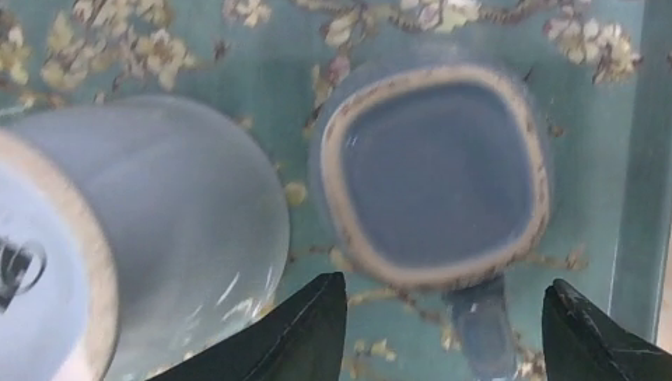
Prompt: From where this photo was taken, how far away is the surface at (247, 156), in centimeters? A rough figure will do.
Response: 21 cm.

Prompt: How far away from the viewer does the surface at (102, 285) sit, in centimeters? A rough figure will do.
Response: 12 cm.

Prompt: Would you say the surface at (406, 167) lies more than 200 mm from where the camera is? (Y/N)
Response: N.

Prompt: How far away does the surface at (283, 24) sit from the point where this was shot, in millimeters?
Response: 206 mm.

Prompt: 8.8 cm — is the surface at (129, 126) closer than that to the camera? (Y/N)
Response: N.

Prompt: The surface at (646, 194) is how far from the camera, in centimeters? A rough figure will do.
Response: 19 cm.

